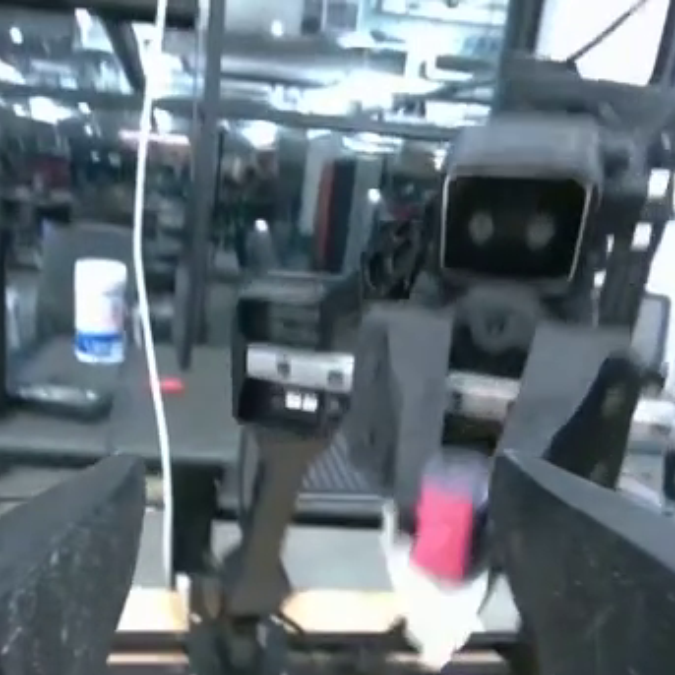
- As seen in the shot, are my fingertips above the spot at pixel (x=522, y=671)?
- Yes
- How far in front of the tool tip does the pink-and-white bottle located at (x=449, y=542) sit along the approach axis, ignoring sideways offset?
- 30 mm
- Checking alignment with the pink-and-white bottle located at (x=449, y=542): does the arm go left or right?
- Right
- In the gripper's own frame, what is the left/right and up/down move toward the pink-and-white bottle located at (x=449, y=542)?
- Right: 35 mm and down: 36 mm
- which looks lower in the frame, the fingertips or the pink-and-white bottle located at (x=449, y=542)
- The pink-and-white bottle located at (x=449, y=542)
